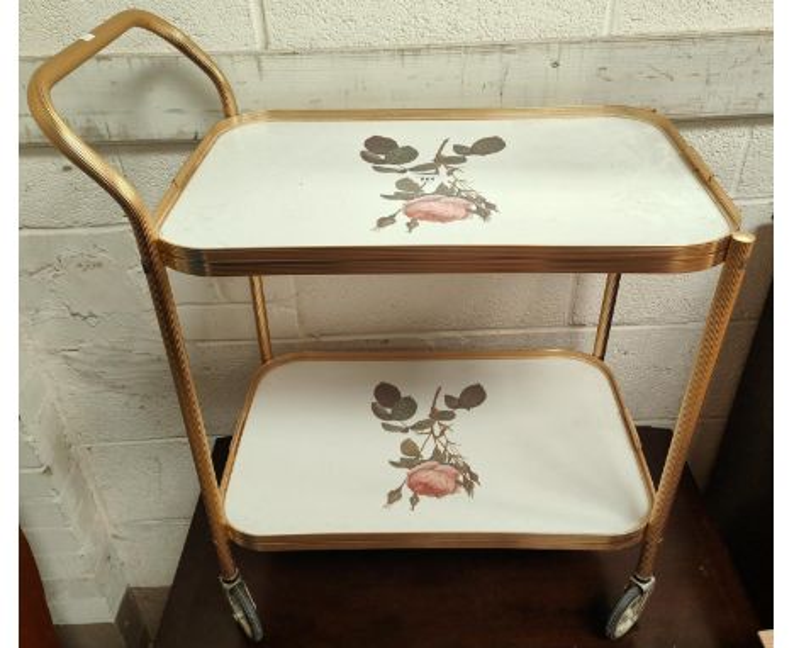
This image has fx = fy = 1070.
Operator: depth check: the trolley top shelf @ (443, 194) beyond the trolley lower shelf @ (436, 453)?
Robot: no
Operator: Compute the depth of the gold metal frame @ (384, 265) in camera coordinates.
Robot: roughly 1.08 metres
Operator: How much is the distance from the gold metal frame @ (384, 265) to the trolley top shelf @ (443, 194)?
Robot: roughly 0.15 metres
Operator: Of the two, the vertical support post @ (185, 397) and the point at (56, 502), which one is farther back?
Robot: the point at (56, 502)
Operator: Range to the gold metal shelf trim @ (447, 255)?
Robot: roughly 1.08 metres
Operator: please estimate depth for the point at (377, 463)
Robot: roughly 1.37 metres
Operator: What depth does the camera see the point at (61, 289) at?
Robot: roughly 1.53 metres
